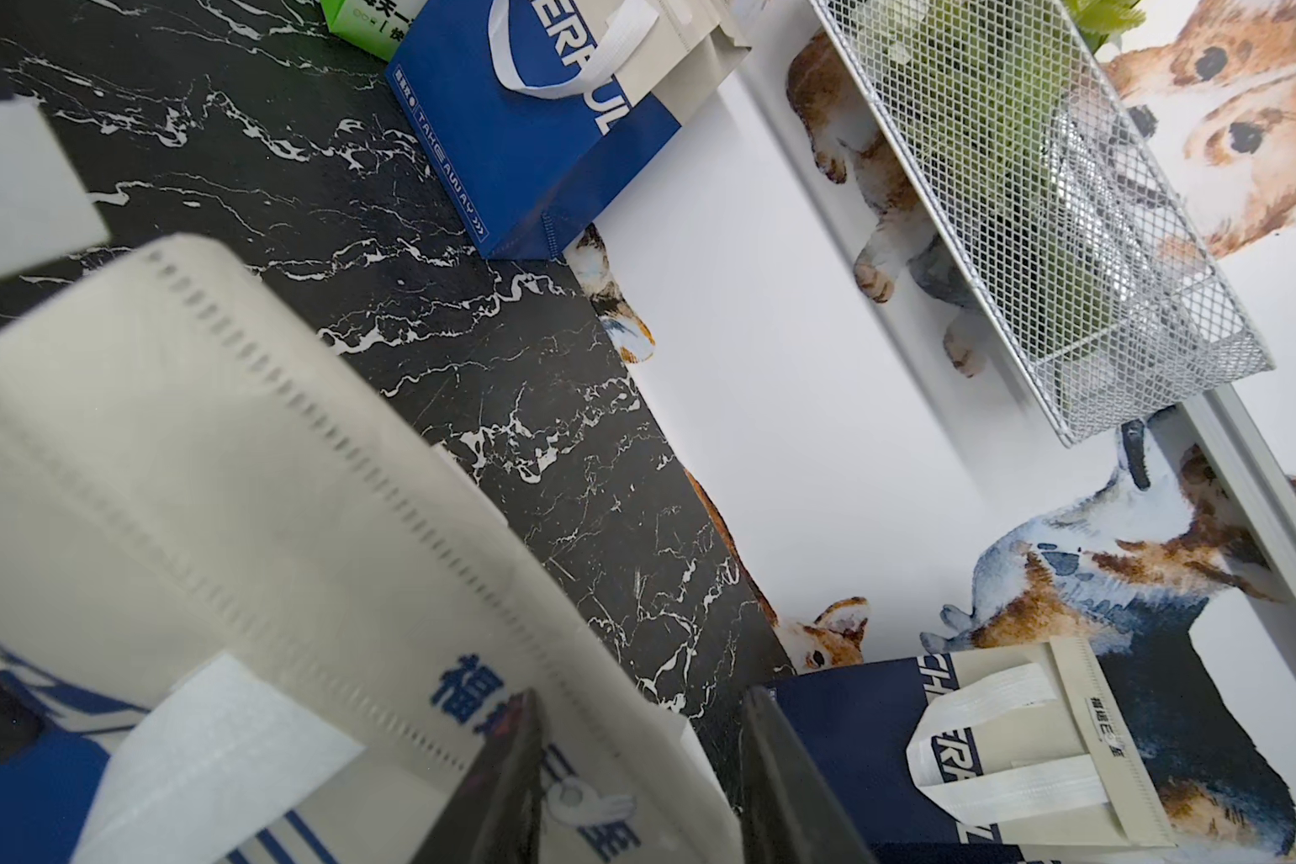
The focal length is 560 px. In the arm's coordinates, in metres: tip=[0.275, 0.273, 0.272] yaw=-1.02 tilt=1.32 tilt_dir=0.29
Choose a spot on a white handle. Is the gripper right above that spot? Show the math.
White handle: pixel (632, 19)
Going straight down, the gripper lands at: (637, 722)
Offset right in the image ≈ 0.007 m
Offset up in the image ≈ 0.443 m
Image right, in the arm's axes = (cos(yaw), sin(yaw)) = (cos(-1.02), sin(-1.02)) = (0.523, -0.852)
Image up, in the arm's axes = (-sin(yaw), cos(yaw)) = (0.852, 0.523)
Move = offset right · image right + offset up · image up = 0.007 · (0.523, -0.852) + 0.443 · (0.852, 0.523) = (0.381, 0.226) m
Target = tip + move = (0.275, 0.273) + (0.381, 0.226) = (0.656, 0.499) m
Length of the move = √(0.381² + 0.226²) = 0.443 m
Lined up (within 0.02 m)? 0.443 ≥ 0.02, so no
